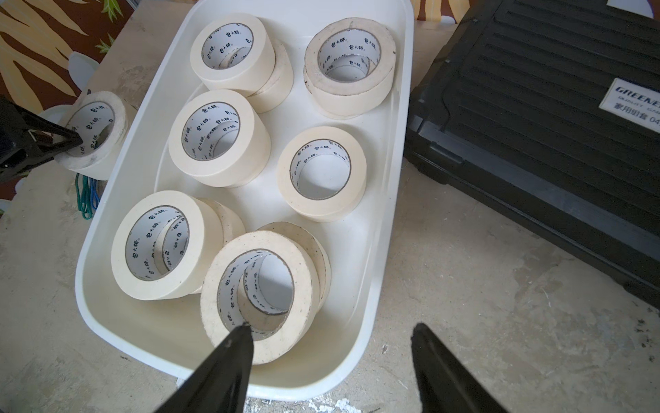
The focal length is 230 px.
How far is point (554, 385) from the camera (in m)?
0.23
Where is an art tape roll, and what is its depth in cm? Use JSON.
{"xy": [99, 116], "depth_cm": 33.8}
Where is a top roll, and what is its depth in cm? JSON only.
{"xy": [351, 50], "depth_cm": 33.5}
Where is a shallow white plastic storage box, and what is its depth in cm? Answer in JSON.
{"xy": [154, 330], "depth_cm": 25.0}
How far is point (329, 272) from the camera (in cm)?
27.8
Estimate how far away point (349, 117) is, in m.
0.35
